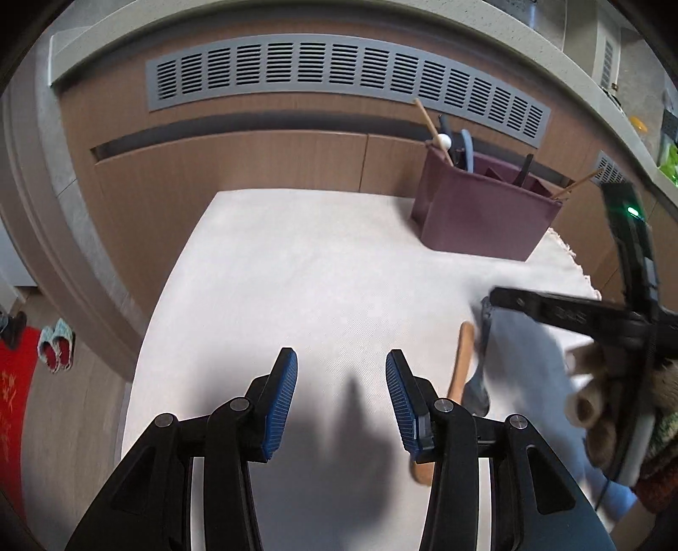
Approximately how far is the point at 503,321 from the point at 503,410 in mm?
97

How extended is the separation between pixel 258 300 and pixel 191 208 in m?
0.248

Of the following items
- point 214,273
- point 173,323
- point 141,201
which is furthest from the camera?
point 141,201

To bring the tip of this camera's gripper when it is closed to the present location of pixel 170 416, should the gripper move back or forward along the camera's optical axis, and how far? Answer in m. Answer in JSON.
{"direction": "back", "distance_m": 0.066}

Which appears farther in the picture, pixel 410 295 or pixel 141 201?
pixel 141 201

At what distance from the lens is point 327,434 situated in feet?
0.488

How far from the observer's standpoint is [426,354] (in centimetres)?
19.6

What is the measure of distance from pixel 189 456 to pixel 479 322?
24.5 centimetres

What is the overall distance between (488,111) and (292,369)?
392 mm

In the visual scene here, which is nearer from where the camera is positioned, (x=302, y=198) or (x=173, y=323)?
(x=173, y=323)

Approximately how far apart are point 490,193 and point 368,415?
234mm

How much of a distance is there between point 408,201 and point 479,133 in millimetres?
154

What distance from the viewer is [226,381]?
162mm

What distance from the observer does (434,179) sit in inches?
9.76

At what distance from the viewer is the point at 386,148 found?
0.313m

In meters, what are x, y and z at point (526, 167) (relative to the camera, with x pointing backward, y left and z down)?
(-0.263, -0.257, -0.165)

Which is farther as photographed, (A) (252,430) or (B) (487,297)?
(B) (487,297)

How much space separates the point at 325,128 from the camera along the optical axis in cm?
29.2

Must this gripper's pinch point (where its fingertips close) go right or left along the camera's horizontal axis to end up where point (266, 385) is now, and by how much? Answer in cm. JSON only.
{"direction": "left", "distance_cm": 2.7}

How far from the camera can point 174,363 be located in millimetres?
163

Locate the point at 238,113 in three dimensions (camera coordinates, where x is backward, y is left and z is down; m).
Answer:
(-0.258, 0.128, -0.218)

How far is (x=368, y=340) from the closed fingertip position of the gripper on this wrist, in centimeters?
7.3

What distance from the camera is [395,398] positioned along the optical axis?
0.313 feet

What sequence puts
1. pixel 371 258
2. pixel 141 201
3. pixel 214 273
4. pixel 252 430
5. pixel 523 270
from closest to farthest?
pixel 252 430, pixel 214 273, pixel 371 258, pixel 523 270, pixel 141 201

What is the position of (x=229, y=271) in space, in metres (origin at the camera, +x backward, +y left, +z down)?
(-0.229, 0.104, -0.014)

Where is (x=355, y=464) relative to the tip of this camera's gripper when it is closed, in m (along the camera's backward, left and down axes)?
(-0.006, -0.010, 0.077)

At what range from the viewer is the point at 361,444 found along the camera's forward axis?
14.6 cm
